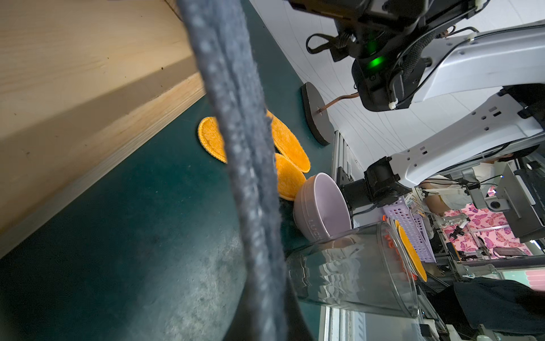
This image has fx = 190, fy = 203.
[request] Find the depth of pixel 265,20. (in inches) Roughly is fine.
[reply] Approximately 23 inches.
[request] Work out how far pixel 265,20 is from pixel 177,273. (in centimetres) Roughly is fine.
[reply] Roughly 66 centimetres in a straight line.
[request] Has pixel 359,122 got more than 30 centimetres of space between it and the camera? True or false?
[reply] true
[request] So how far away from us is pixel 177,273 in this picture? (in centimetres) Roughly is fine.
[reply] 17 centimetres from the camera.
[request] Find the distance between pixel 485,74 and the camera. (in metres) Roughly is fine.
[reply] It's about 0.24 metres away.
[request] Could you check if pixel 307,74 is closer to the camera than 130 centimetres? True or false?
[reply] true
